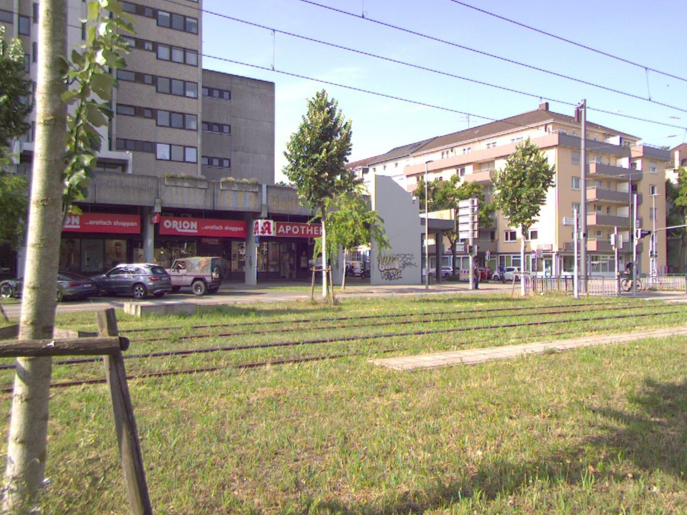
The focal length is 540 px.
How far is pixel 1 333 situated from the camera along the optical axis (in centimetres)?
968

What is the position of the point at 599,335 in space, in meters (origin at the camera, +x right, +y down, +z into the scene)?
(4.54, 1.34, 10.04)

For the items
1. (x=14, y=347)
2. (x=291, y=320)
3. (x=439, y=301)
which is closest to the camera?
(x=14, y=347)

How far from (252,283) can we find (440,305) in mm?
19641

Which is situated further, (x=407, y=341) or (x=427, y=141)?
(x=427, y=141)

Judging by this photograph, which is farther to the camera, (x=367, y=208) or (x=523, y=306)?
(x=367, y=208)

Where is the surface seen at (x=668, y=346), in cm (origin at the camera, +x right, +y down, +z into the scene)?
(485, 128, 849)

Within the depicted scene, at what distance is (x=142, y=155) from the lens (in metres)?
44.3

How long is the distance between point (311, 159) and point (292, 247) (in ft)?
96.3

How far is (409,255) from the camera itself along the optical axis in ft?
146

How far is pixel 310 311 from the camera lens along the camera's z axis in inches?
548

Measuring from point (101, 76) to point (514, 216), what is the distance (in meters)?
23.3

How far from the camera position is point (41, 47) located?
2115 millimetres

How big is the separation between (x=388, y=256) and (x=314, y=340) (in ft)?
112

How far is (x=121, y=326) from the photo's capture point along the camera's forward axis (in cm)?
1104

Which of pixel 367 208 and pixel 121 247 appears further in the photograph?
pixel 121 247

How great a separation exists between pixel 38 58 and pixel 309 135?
51.7 ft

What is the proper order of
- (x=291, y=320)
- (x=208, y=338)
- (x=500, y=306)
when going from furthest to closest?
(x=500, y=306) → (x=291, y=320) → (x=208, y=338)

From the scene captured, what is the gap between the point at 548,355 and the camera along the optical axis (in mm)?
7887

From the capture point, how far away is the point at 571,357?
779 cm

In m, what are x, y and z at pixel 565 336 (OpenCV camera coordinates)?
(3.95, 1.35, 9.98)

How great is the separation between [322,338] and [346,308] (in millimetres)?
5226

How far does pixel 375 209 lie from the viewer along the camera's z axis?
114ft
